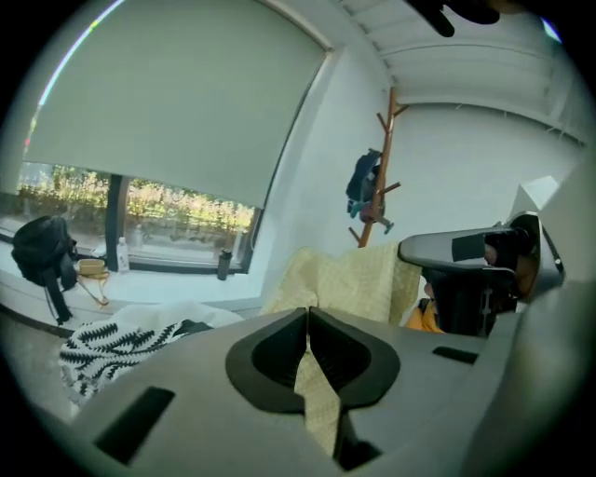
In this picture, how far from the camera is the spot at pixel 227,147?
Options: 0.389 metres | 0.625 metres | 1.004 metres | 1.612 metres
0.625 metres
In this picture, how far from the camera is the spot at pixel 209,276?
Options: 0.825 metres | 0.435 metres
0.825 metres
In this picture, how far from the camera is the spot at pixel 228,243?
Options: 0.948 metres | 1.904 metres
0.948 metres
